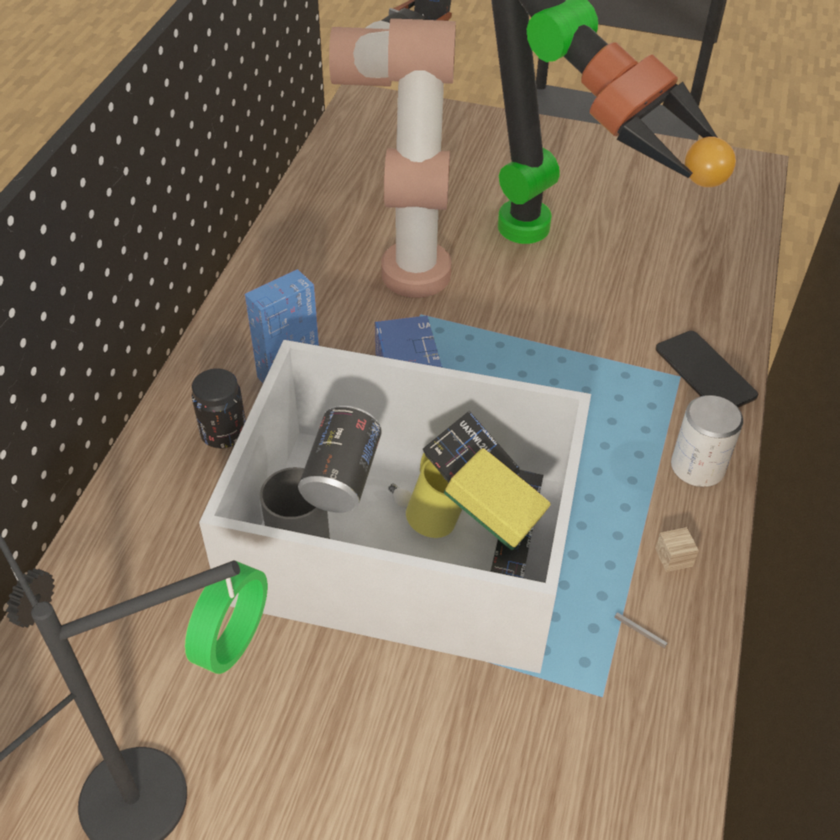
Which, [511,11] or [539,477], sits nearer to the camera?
[539,477]

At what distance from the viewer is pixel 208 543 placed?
1.205 metres

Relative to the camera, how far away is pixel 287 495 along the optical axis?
4.384 feet

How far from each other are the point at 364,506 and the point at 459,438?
185 mm

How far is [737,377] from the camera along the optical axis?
1.561 meters

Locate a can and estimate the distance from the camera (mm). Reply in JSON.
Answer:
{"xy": [706, 440], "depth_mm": 1362}

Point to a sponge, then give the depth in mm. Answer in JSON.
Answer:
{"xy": [496, 498], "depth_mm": 1221}

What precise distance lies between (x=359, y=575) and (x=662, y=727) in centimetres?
38.6

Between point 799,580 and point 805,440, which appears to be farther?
point 805,440

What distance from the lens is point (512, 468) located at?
1.277 metres

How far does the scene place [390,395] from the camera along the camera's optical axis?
1.382 metres

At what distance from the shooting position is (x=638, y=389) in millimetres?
1553

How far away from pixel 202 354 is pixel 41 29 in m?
2.692

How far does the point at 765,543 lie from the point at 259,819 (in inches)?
44.29

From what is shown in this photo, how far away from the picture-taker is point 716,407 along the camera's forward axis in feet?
4.535

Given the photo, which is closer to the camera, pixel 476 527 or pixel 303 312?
pixel 476 527

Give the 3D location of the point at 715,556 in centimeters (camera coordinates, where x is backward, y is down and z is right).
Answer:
(-135.9, 17.6, 38.0)

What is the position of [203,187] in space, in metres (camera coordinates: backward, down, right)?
(-1.689, -0.371, -0.346)

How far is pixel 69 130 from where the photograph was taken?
4.235 ft
